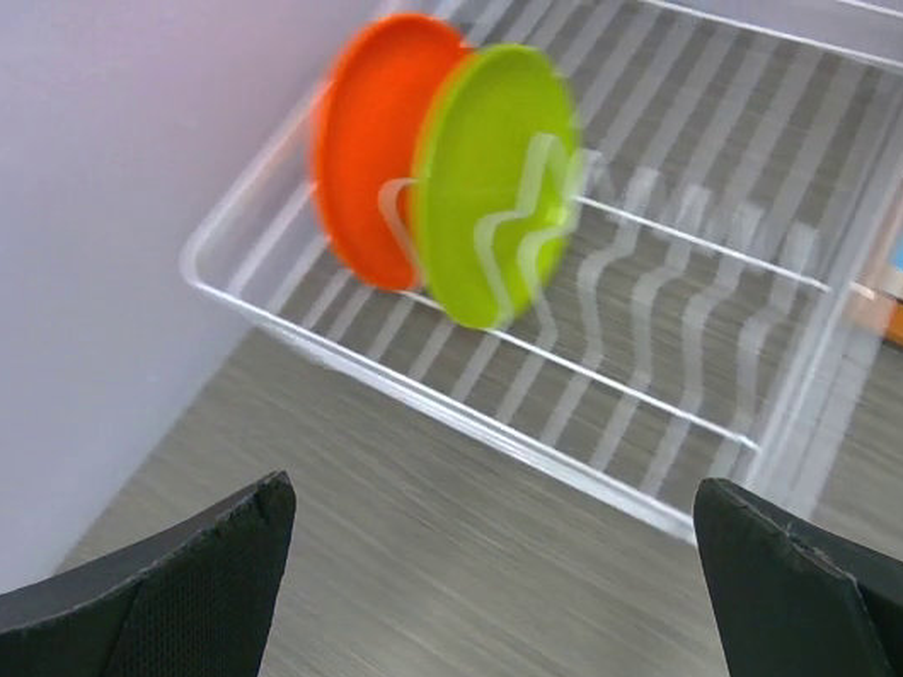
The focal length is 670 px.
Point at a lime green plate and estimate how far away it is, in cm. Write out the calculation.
Location: (498, 169)
Edges: (482, 328), (508, 45)
Apparent span = √((508 − 482)² + (328 − 45)²) = 284 px
True span ≈ 14.8 cm
Depth = focal length × true span / apparent span = 670 × 14.8 / 284 = 34.9 cm
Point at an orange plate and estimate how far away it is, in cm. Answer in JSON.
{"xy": [391, 69], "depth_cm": 35.7}
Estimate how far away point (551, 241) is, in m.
0.420
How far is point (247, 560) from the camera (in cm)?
12.2
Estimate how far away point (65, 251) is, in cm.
33.9
